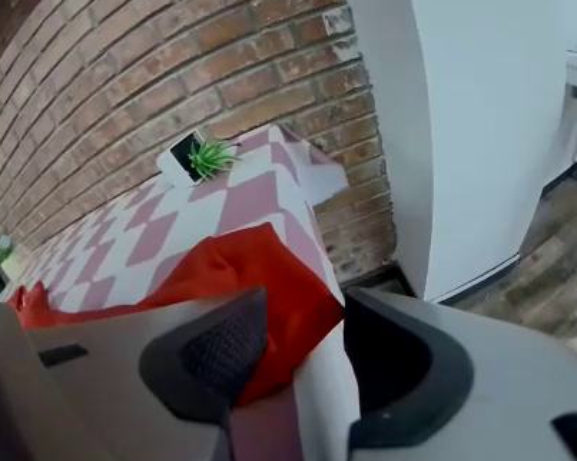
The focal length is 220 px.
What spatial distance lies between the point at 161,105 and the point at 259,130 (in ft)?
0.724

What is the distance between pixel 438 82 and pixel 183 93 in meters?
0.456

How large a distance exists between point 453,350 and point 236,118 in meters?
0.469

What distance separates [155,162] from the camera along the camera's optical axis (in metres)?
0.452

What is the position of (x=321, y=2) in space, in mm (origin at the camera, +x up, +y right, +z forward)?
(414, 53, 257)

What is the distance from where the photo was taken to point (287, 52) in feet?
1.057

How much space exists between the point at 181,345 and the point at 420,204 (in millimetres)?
471

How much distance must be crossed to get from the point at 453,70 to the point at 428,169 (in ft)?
0.549

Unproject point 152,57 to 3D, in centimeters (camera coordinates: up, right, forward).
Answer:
(31.8, -27.8, 30.2)

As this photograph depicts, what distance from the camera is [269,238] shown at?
0.139 m

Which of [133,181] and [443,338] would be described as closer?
[443,338]

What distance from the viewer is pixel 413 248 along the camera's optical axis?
558 mm

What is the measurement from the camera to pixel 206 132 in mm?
418

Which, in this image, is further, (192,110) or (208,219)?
(192,110)

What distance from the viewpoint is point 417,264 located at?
565 millimetres

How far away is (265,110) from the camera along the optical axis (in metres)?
0.399

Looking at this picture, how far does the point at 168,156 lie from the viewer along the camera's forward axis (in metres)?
0.282

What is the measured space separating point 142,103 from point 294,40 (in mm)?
340

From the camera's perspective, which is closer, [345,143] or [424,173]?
[424,173]

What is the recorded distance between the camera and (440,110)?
0.775 ft

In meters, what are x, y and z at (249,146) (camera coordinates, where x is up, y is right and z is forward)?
(0.139, -0.068, 0.345)

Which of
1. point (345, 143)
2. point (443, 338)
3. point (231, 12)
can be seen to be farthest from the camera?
point (345, 143)

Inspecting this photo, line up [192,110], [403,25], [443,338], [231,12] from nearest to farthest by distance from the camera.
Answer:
[443,338], [403,25], [231,12], [192,110]
